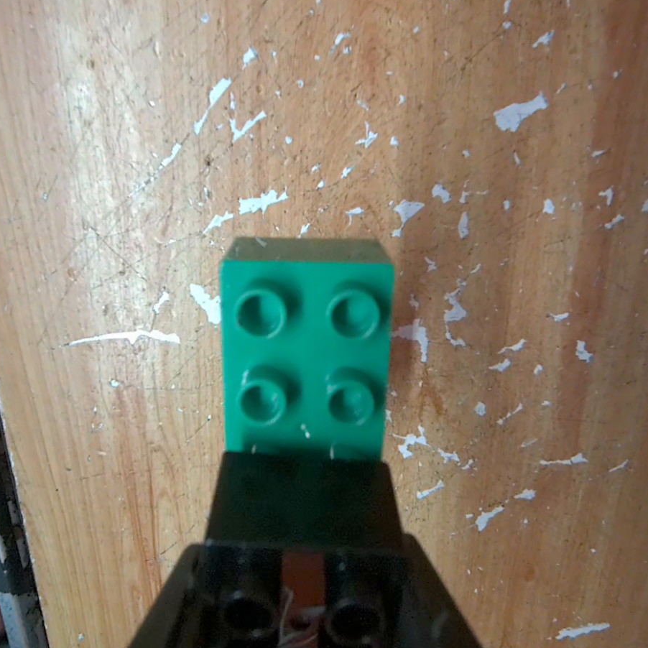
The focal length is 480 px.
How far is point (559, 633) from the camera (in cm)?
26.2
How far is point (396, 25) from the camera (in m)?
0.180
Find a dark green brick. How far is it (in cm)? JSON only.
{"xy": [308, 355], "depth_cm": 9.1}
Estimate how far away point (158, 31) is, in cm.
18.2
